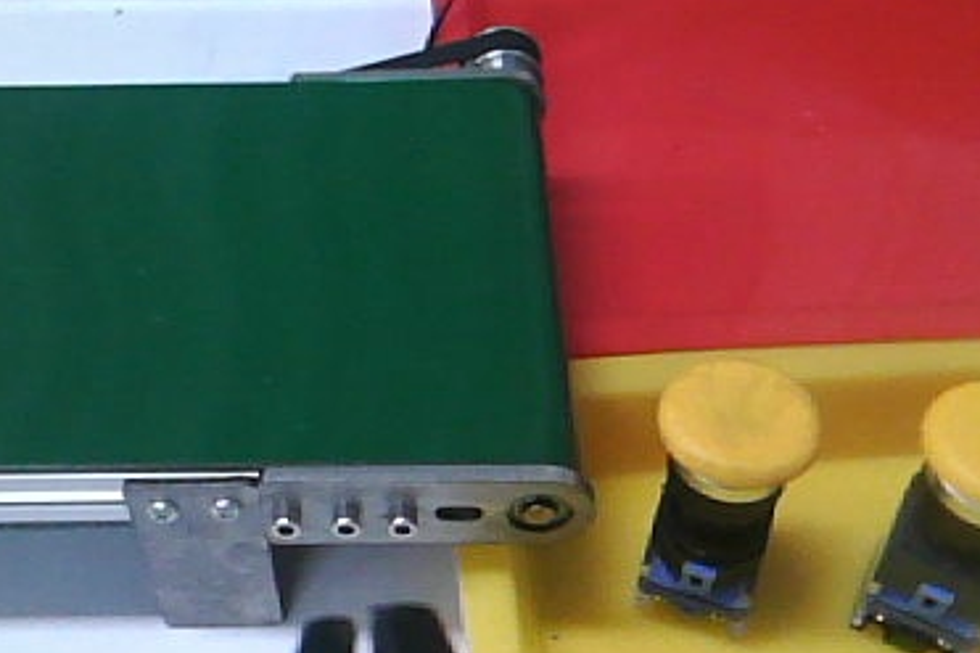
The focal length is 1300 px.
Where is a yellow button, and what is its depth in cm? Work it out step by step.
Position in the image: (740, 424)
Edge pixels: (659, 425), (817, 425)
Span in the image = 817 - 659 = 158 px
Real span ≈ 3.7 cm
Depth = focal length · real span / span in the image = 1300 · 3.7 / 158 = 30.4 cm
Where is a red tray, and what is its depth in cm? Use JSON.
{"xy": [862, 101], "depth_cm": 49.9}
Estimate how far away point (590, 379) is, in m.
0.38
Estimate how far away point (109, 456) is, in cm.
31.9
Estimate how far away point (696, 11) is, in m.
0.54
